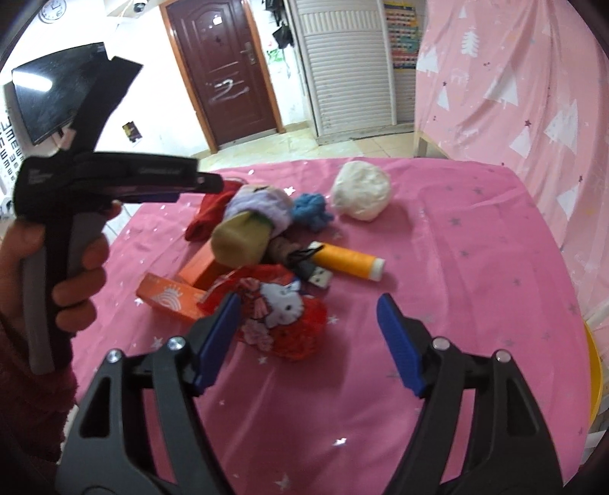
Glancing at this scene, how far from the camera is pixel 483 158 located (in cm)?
89.0

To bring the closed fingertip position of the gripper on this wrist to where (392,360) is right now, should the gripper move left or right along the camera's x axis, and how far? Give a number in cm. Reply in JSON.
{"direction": "right", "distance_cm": 4.9}

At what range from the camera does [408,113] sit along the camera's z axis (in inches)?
73.96

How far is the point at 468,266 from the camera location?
153 mm

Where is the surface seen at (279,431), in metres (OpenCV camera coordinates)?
(-0.017, 0.110, 0.101)

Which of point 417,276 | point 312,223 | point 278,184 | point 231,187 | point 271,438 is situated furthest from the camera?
point 278,184

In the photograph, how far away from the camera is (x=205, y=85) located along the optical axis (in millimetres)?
1962

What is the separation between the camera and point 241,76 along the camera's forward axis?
1971mm

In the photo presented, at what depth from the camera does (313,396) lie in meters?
0.115

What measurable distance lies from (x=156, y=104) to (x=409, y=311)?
271.9 cm

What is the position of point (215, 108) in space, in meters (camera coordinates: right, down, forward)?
(-1.050, -1.466, 2.172)

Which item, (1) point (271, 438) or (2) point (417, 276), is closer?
(1) point (271, 438)

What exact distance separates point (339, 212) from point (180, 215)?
209mm

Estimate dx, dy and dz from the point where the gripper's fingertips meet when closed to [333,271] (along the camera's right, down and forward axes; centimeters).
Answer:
(1.7, -1.3, 4.7)

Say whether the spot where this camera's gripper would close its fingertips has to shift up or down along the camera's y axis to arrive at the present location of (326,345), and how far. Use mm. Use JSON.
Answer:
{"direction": "down", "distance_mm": 30}

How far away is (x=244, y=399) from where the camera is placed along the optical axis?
118 mm

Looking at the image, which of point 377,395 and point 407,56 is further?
point 407,56

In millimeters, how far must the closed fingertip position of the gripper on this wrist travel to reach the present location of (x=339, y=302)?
35

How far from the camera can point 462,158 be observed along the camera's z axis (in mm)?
1045

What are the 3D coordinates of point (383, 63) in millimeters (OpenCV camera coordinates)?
(626, -1500, 1497)

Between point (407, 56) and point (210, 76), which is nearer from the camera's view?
point (407, 56)

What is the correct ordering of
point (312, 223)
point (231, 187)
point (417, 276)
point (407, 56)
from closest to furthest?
point (417, 276) < point (312, 223) < point (231, 187) < point (407, 56)

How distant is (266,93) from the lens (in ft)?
7.022

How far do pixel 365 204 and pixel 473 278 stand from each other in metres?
0.107

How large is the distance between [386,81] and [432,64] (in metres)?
0.711

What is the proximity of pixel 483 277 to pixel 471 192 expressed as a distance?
0.360ft
